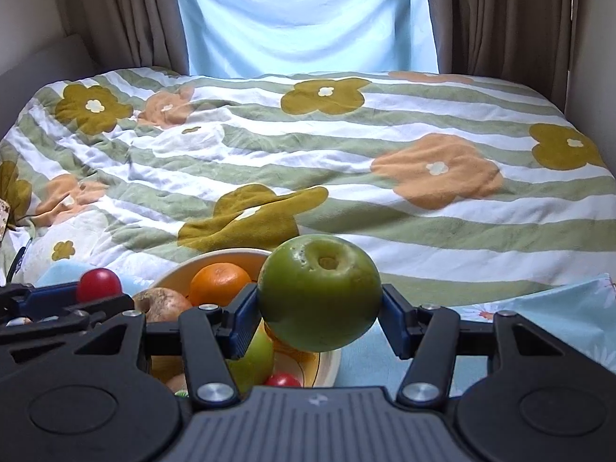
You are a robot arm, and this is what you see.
Looking at the brown fruit at (164, 302) and the green apple, the one further back is the brown fruit.
From where the picture was taken, the green fruit at (256, 358) is about 23.3cm away.
To fit around the green apple, the fingers should spread 4.6cm.
